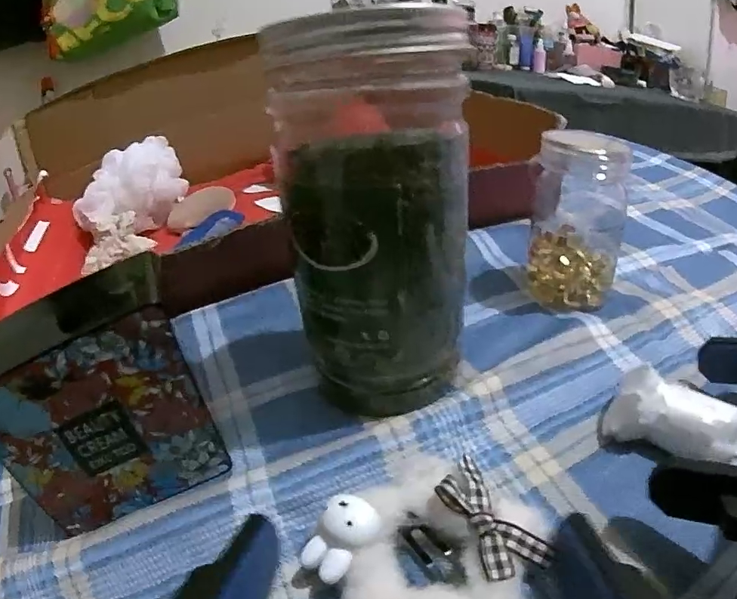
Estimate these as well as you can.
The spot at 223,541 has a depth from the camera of 11.5 centimetres.
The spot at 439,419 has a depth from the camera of 14.3 centimetres.
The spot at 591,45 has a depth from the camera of 126.5 centimetres.
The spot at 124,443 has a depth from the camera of 11.8 centimetres.
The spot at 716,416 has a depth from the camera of 11.3 centimetres.
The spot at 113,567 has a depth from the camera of 10.7 centimetres.
